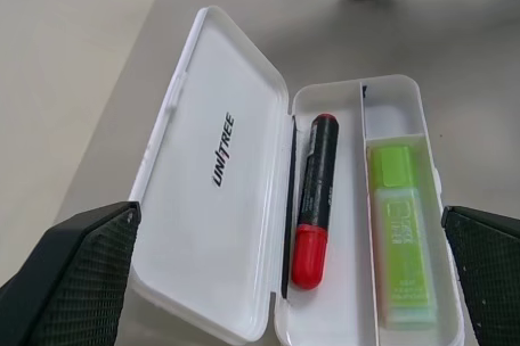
What distance separates the red marker at pixel 317,199 from the camera? Round it. Answer in a sentence. Answer: The estimated depth of the red marker at pixel 317,199 from the camera is 26 cm.
